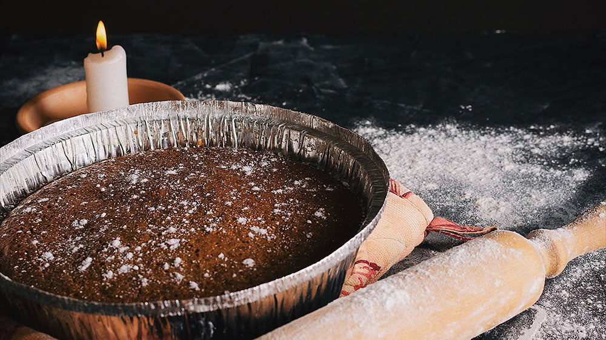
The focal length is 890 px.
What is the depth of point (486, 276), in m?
0.523
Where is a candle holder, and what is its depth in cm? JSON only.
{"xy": [77, 101], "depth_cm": 74.1}
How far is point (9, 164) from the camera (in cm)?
55.1
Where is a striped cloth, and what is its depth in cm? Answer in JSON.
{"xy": [400, 236], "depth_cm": 59.9}
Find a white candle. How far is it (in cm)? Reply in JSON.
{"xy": [106, 75], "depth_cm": 66.5}
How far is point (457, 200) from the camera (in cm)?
67.5
